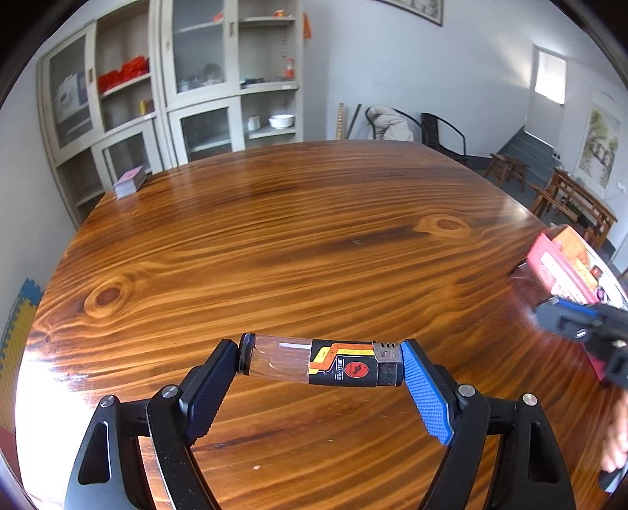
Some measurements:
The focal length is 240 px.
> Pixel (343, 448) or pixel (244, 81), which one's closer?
Pixel (343, 448).
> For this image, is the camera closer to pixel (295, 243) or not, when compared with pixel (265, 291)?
No.
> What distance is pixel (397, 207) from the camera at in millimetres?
331 millimetres.
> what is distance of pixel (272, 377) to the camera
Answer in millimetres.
109 millimetres.
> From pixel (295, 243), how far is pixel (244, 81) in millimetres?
1494 millimetres.
